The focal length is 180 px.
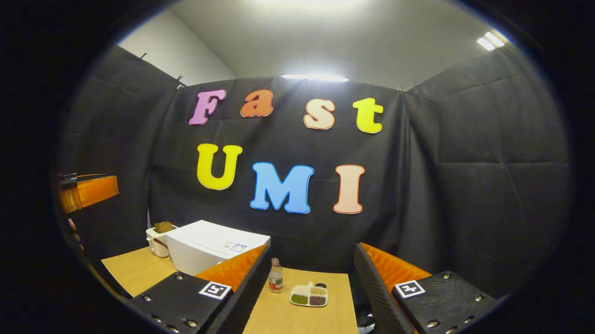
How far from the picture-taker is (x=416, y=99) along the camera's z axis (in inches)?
32.00

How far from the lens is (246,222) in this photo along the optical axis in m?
0.886

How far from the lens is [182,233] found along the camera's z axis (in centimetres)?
57.2

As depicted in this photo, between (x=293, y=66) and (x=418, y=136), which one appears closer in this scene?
(x=418, y=136)

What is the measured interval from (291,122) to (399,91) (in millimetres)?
855

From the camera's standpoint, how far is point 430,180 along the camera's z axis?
0.604 metres

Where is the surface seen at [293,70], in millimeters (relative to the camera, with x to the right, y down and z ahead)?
(-115, -1905, 2526)

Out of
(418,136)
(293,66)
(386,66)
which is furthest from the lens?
(293,66)

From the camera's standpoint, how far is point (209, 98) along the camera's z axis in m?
1.085

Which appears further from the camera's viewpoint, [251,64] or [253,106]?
[251,64]

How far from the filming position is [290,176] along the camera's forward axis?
0.917 m

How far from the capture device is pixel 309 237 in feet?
2.720

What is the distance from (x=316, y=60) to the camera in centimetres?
223.2

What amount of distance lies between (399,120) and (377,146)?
10.96 inches

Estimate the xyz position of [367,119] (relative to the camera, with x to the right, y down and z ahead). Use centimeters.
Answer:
(42.7, -33.9, 95.2)

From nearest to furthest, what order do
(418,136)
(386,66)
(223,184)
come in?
(418,136) < (223,184) < (386,66)

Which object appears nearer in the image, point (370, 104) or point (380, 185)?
point (380, 185)

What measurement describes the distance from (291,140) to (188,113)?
895 mm

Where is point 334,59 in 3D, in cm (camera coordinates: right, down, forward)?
(52.9, -193.5, 212.8)

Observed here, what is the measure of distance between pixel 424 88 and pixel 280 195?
117.3cm

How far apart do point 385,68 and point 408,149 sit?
2.208m

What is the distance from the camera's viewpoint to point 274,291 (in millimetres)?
523

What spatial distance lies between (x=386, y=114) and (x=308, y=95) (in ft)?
1.730
